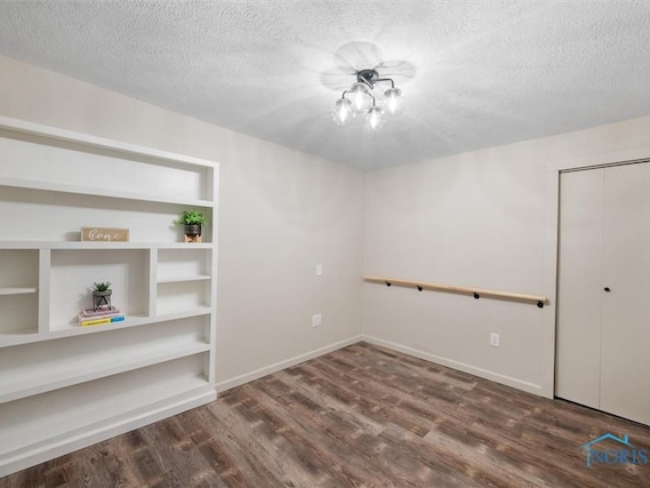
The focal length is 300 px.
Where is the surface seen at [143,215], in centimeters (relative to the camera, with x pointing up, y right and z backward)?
(21, -135, -233)

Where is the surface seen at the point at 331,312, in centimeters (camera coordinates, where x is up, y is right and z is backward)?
(-84, 10, -370)

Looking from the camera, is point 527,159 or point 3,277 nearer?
point 3,277

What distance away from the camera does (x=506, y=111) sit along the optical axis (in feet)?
7.06

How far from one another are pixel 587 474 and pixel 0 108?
4.01m

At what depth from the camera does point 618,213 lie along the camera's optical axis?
2234 mm

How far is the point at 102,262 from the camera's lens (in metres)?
2.17

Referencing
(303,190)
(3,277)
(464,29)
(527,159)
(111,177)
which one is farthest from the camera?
(303,190)

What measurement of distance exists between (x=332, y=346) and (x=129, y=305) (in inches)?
87.7

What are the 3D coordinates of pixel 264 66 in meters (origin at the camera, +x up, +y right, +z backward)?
(1.01, -0.34, -1.74)

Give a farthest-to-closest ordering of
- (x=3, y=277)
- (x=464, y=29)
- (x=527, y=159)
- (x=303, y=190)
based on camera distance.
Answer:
(x=303, y=190) > (x=527, y=159) > (x=3, y=277) > (x=464, y=29)

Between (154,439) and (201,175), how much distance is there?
196 cm

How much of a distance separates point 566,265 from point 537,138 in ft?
3.84

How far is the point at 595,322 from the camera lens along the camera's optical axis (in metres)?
2.35

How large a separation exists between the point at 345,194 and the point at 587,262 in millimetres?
2523

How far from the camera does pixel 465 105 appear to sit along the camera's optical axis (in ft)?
6.88

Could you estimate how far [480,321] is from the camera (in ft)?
9.81

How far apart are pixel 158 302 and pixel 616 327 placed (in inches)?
142

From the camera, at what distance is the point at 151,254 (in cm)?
219

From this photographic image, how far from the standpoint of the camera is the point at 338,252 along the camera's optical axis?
3.77m

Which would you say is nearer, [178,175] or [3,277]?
[3,277]

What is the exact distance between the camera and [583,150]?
2.40 m

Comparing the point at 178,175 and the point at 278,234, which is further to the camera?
the point at 278,234
